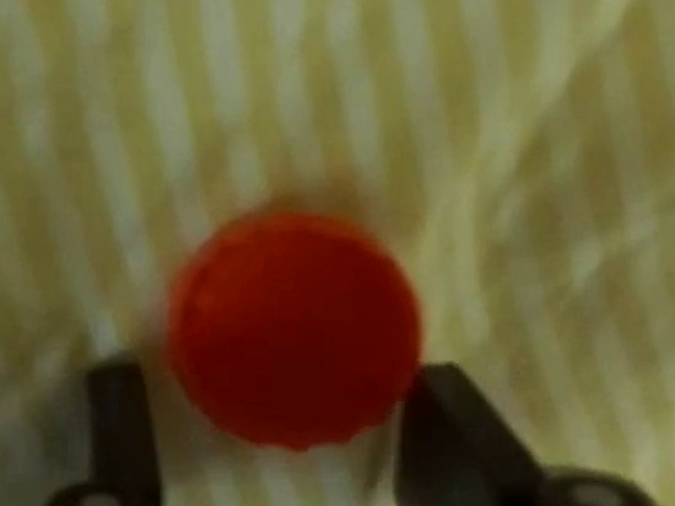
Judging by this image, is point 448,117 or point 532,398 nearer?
point 448,117

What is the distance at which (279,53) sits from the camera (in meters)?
0.148

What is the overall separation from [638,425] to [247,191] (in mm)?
77

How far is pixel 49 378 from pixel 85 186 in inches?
1.05

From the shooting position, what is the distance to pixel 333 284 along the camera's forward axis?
159 millimetres

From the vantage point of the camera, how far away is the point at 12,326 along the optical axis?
148mm

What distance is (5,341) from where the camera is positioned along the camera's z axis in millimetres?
148

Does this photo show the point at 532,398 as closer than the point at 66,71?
No

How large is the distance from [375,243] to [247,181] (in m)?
0.018

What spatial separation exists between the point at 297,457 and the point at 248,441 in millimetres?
12

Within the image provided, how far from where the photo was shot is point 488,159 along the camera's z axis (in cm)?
16.8

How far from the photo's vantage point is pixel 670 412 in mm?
199

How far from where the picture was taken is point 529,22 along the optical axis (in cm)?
16.1

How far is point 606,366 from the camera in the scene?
0.191 meters

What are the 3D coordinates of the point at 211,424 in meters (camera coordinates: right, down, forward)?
(-0.017, 0.023, 0.165)

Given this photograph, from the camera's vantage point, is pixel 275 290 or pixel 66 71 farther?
pixel 275 290

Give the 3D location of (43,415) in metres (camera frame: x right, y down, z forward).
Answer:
(-0.038, 0.021, 0.155)

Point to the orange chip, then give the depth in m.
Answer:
[294,329], 0.159 m
